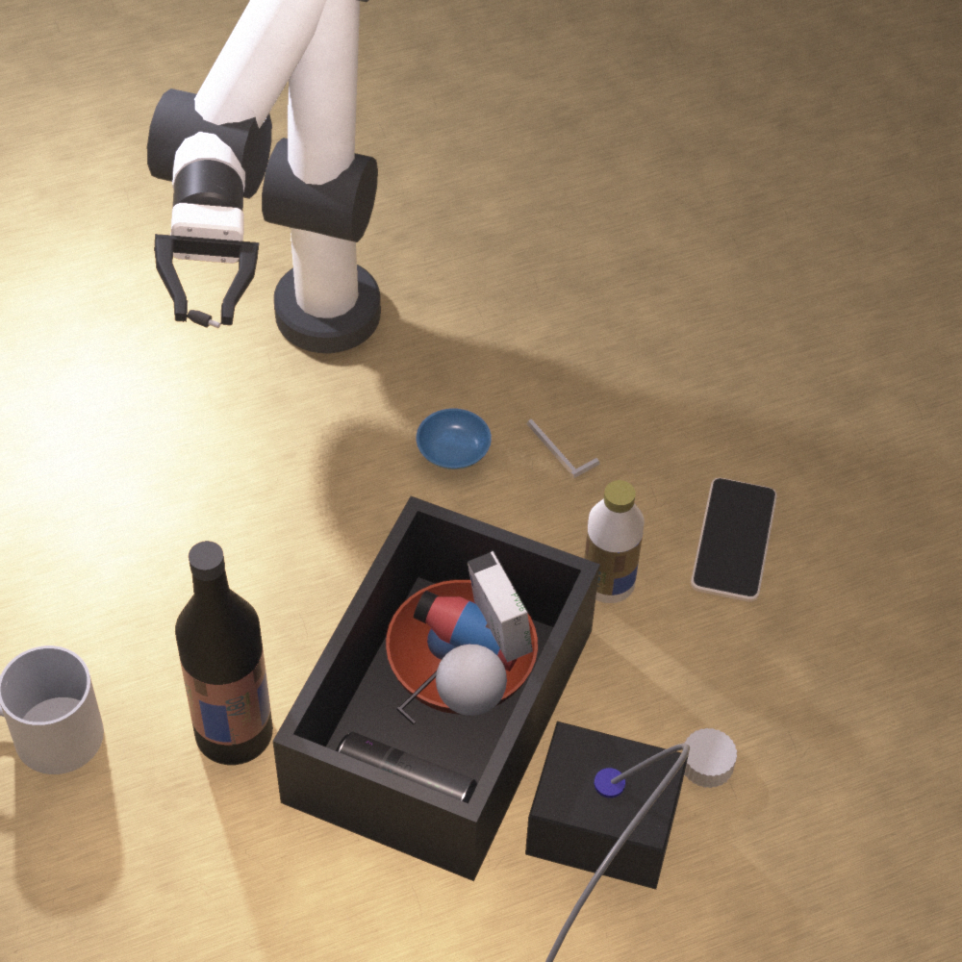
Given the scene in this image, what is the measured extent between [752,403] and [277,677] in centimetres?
61.5

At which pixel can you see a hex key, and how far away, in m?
(559,454), 2.136 m

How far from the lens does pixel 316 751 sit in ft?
5.868

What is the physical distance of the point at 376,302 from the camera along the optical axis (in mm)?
2226

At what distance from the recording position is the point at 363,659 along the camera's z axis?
6.383ft

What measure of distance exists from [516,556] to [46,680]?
18.46 inches

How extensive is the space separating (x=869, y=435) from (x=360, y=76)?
0.803m

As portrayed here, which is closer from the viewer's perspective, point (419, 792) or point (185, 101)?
point (419, 792)

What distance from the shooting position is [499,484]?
2.120 m

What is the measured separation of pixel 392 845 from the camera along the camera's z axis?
1.859 m

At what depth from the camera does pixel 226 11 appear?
2564 mm

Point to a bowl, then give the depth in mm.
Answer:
(453, 439), 2150 mm

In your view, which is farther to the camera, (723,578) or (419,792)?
(723,578)

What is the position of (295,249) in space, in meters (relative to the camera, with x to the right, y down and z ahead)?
(-0.199, -0.249, 2.143)

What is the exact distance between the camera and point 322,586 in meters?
2.038

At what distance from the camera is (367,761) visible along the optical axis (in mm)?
1857

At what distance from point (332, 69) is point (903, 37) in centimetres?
92.8

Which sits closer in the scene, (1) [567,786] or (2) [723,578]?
(1) [567,786]

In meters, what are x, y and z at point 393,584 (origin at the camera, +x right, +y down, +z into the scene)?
(-0.086, 0.102, 1.960)
